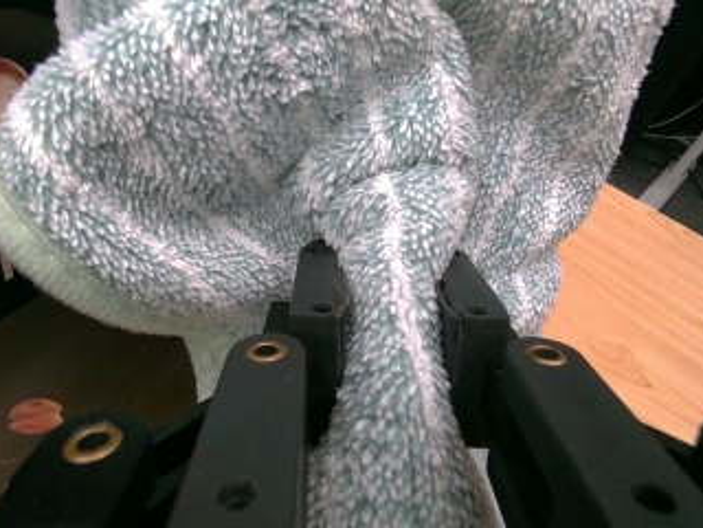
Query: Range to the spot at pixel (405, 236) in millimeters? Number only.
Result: 92
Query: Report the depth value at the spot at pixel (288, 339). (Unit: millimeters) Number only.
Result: 76
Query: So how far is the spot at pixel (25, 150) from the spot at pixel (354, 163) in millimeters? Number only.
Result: 61
